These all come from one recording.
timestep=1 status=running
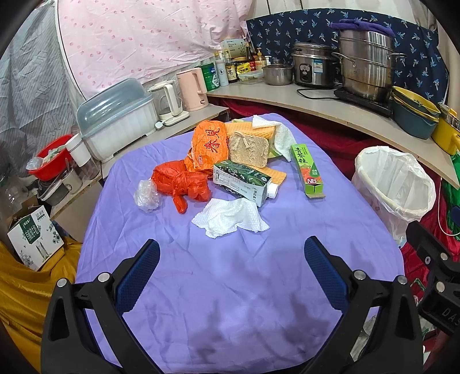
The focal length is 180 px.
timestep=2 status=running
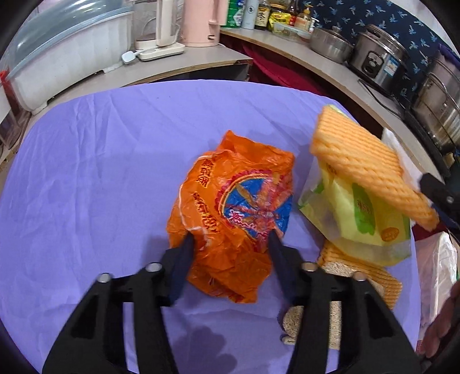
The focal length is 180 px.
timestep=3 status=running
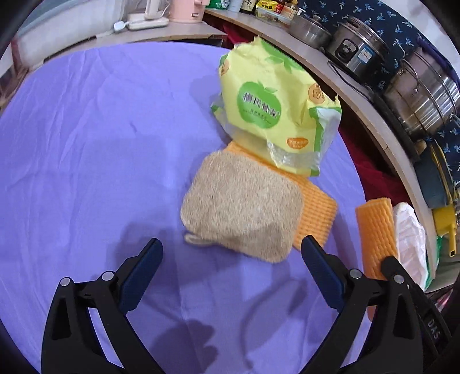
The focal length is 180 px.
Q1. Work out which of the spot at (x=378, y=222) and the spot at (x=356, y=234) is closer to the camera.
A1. The spot at (x=378, y=222) is nearer.

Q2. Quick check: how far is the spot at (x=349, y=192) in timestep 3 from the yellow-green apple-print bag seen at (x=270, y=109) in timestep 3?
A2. It's about 17.2 centimetres.

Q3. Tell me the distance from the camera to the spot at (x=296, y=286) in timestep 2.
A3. The spot at (x=296, y=286) in timestep 2 sits about 6.4 centimetres away.

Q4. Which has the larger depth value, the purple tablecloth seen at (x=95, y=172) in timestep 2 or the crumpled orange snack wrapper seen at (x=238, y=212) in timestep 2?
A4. It's the purple tablecloth.

